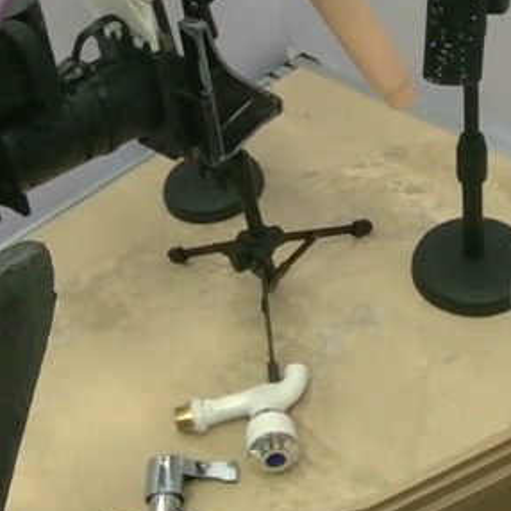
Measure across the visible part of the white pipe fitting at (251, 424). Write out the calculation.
Actual span ≈ 6.8 cm
Endpoints: (240, 392), (269, 473)
Span in pixels = √((269 - 240)² + (473 - 392)²) = 86 px
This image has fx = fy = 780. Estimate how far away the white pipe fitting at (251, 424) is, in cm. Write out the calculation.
Distance = focal length · actual span / span in pixels = 780 · 6.8 / 86 = 61.7 cm
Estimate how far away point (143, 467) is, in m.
0.596
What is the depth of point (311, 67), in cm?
102.7
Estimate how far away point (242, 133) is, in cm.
55.6
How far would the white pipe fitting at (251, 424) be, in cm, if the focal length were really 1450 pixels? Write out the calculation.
Distance = focal length · actual span / span in pixels = 1450 · 6.8 / 86 = 114.7 cm
